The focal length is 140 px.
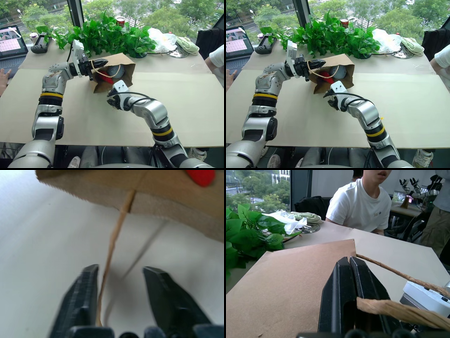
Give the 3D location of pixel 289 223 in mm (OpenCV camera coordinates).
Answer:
(-177, -117, 511)

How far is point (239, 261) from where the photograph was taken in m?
0.344

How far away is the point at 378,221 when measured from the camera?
3.153 feet

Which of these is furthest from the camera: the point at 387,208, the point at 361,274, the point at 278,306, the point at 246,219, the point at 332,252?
the point at 387,208

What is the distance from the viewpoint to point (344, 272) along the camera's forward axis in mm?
72

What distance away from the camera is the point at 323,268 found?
12.6 cm

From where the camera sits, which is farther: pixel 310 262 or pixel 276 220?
pixel 276 220

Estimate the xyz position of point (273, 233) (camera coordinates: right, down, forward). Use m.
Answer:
(-0.191, -0.066, 0.411)

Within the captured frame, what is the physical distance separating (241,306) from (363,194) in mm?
877

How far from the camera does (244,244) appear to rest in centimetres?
33.8

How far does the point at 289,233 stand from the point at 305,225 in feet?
0.389

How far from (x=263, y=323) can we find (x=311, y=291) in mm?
42

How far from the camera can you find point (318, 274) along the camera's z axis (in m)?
0.122

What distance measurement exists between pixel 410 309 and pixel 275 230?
42.5 cm

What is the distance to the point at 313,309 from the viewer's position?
0.325ft

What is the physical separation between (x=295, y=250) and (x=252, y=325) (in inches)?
3.57

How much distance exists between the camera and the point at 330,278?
0.234ft

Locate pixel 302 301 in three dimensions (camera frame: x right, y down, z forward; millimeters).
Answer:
(-27, 36, 105)

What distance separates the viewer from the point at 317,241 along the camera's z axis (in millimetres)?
531

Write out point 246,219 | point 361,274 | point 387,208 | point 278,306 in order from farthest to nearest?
point 387,208
point 246,219
point 278,306
point 361,274

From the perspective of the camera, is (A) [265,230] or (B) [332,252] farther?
(A) [265,230]

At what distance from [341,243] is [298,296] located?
0.243 feet

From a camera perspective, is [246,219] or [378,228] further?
[378,228]
